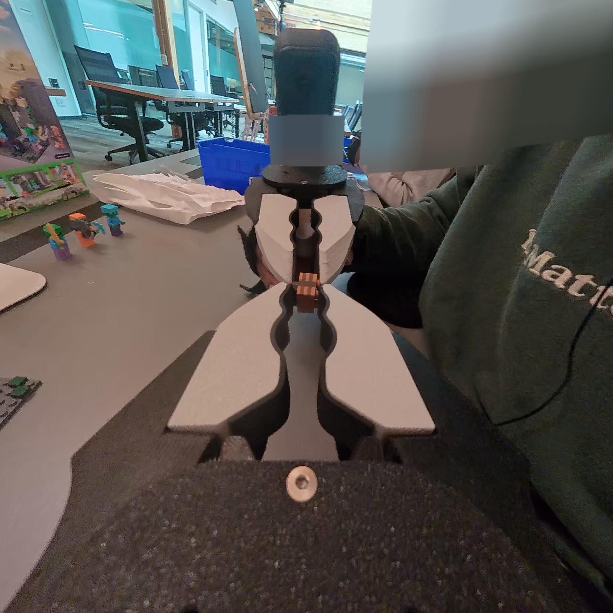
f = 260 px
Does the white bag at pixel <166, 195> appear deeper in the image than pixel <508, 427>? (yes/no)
Yes
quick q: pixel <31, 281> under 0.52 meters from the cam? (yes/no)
Yes
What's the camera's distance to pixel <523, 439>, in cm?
17.8 centimeters
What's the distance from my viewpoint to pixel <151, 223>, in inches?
17.6 inches
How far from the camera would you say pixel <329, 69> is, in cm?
17.3 centimeters
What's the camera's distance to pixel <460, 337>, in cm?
24.7 centimeters
